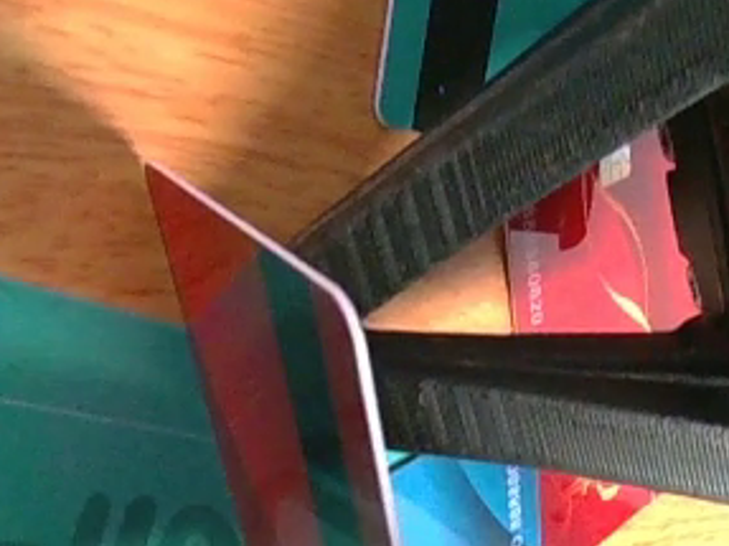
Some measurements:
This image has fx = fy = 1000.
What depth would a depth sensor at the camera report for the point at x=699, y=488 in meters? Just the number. 0.100
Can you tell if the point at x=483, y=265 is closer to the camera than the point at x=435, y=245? No.
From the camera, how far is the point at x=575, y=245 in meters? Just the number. 0.159
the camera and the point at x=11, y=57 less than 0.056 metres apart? No.
